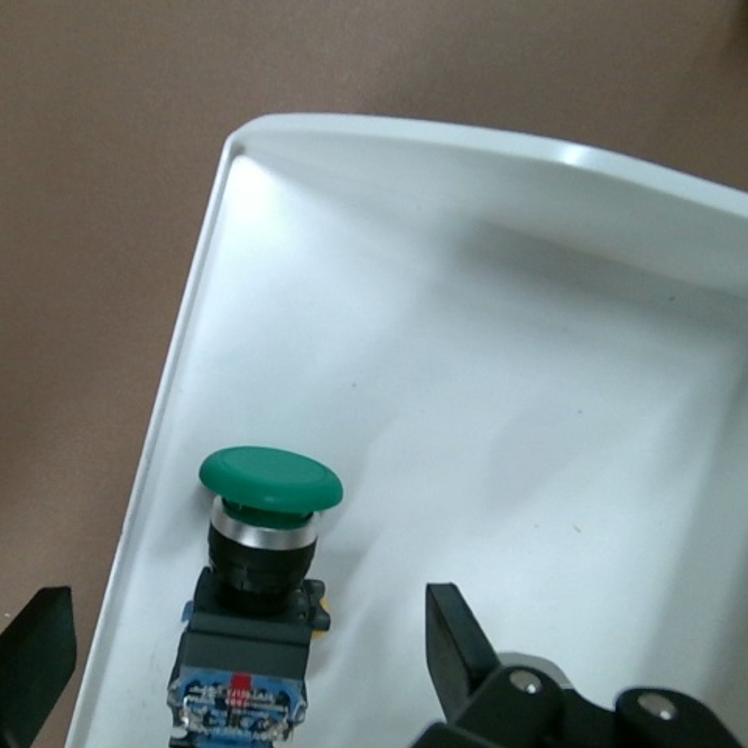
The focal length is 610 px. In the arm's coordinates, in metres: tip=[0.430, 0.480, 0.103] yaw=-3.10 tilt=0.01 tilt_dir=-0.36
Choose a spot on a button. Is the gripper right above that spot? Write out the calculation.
Button: pixel (262, 530)
Where the gripper would land: (249, 595)
Offset right in the image ≈ 0.005 m
Offset up in the image ≈ 0.023 m
Image right, in the arm's axes = (cos(yaw), sin(yaw)) = (cos(-3.10), sin(-3.10)) = (-0.999, -0.042)
Image up, in the arm's axes = (-sin(yaw), cos(yaw)) = (0.042, -0.999)
Move = offset right · image right + offset up · image up = 0.005 · (-0.999, -0.042) + 0.023 · (0.042, -0.999) = (-0.004, -0.023) m
Target = tip + move = (0.430, 0.480) + (-0.004, -0.023) = (0.426, 0.457) m
Distance to move = √((-0.004)² + (-0.023)²) = 0.023 m
Lined up (within 0.02 m)? 0.023 ≥ 0.02, so no
